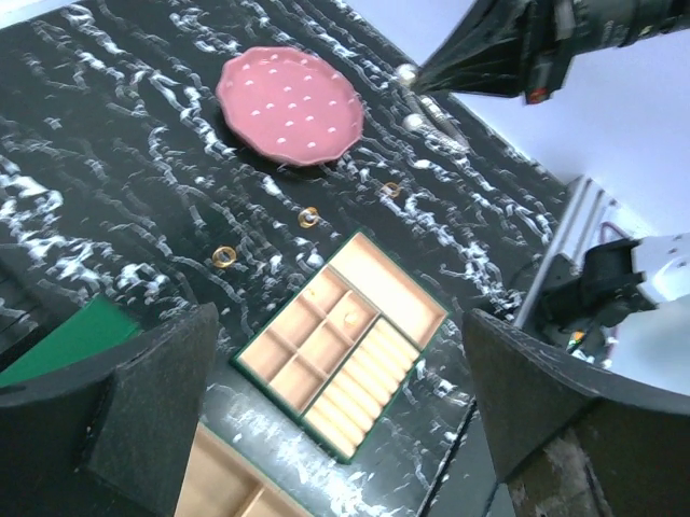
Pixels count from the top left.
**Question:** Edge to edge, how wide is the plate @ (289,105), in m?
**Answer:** Measured across, the plate @ (289,105) comes to 0.195 metres.

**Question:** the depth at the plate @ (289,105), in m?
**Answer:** The plate @ (289,105) lies at roughly 0.574 metres from the camera.

